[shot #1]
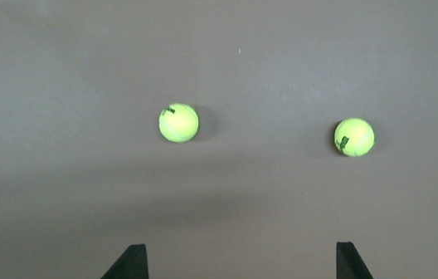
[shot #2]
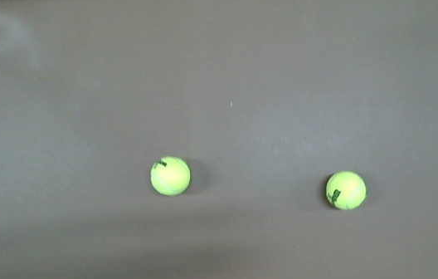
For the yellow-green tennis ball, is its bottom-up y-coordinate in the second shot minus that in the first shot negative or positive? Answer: Negative.
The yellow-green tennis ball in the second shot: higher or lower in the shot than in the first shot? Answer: Lower.
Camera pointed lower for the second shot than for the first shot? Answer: No.
